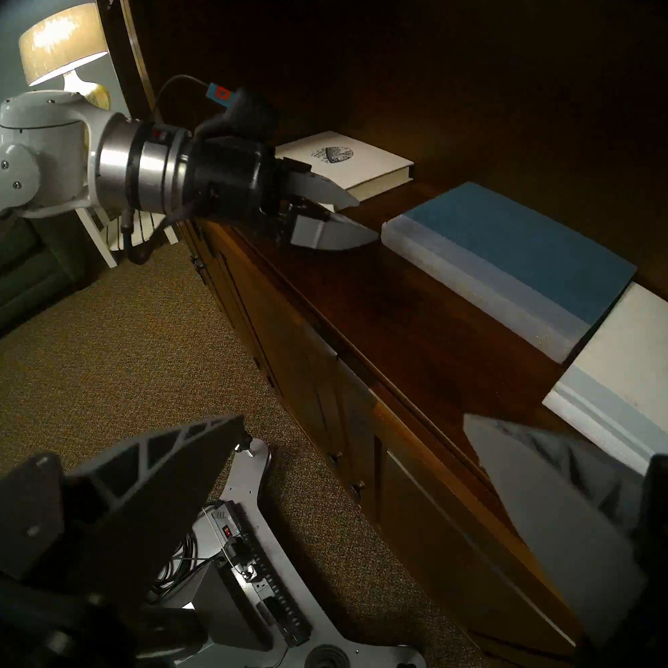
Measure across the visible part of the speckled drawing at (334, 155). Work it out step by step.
Actual size ≈ 7.1 cm
Opposite edges: (311, 155), (353, 155)
Size in pixels = 353 - 311 = 42 px
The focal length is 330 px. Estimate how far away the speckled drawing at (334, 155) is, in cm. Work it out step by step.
Depth = focal length · actual size / size in pixels = 330 · 7.1 / 42 = 55.8 cm
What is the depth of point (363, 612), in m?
0.723
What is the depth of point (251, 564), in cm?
70.0
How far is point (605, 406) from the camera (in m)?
0.226
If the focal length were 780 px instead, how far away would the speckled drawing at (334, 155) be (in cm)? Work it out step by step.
Depth = focal length · actual size / size in pixels = 780 · 7.1 / 42 = 131.9 cm
